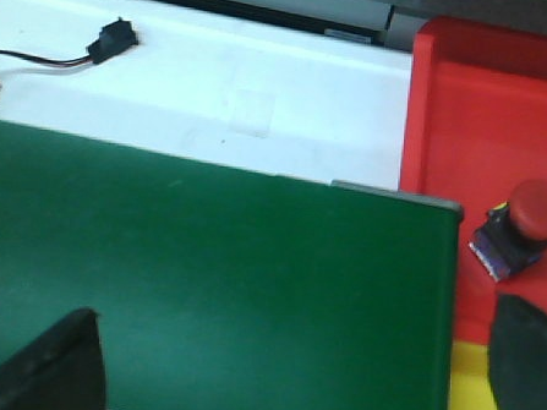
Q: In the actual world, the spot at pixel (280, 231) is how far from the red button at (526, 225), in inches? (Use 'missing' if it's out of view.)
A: 5.5 inches
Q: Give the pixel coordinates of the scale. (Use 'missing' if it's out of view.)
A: missing
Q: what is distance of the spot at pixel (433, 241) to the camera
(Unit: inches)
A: 13.3 inches
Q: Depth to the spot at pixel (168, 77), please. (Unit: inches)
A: 18.2 inches
